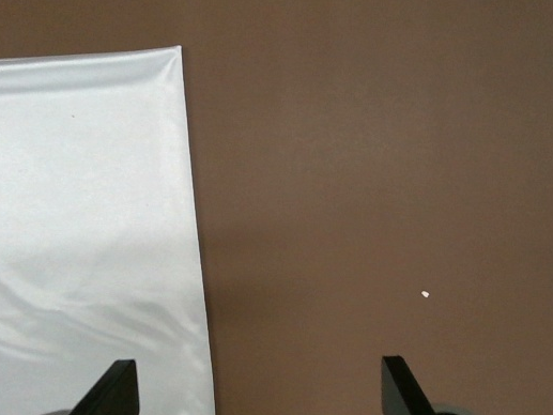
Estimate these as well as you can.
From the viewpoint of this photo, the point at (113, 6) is 21 inches away.
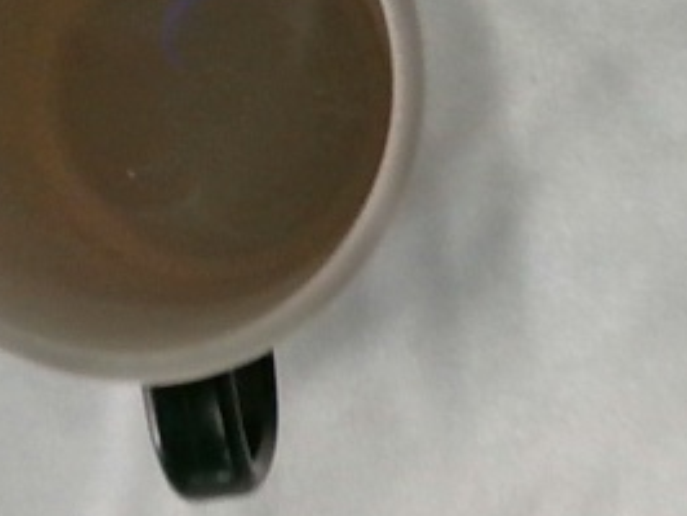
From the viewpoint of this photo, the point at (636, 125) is 9 inches away.
